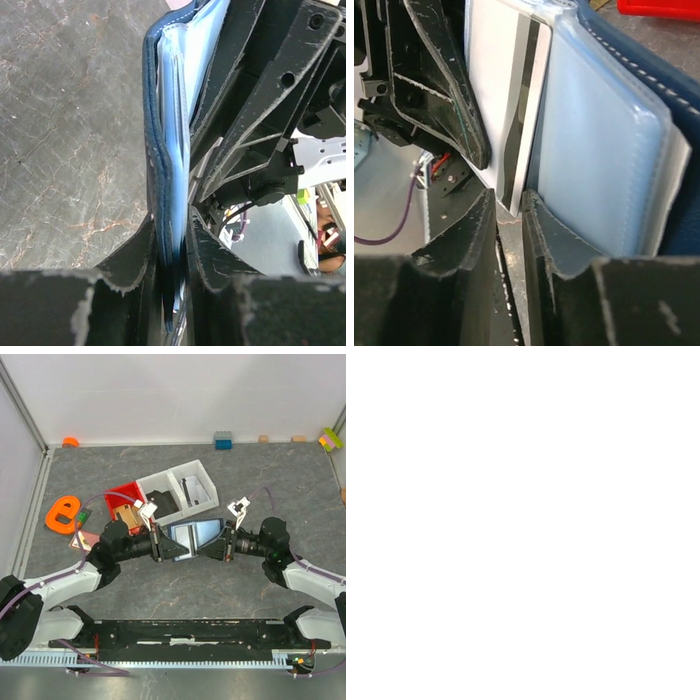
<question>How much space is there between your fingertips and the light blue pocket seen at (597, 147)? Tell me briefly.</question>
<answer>The gap is 0.060 m.</answer>
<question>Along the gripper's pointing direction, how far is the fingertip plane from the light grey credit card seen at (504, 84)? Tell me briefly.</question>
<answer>The light grey credit card seen at (504, 84) is 0.028 m ahead.</answer>
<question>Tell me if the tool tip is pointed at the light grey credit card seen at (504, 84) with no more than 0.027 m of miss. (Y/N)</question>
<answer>N.</answer>
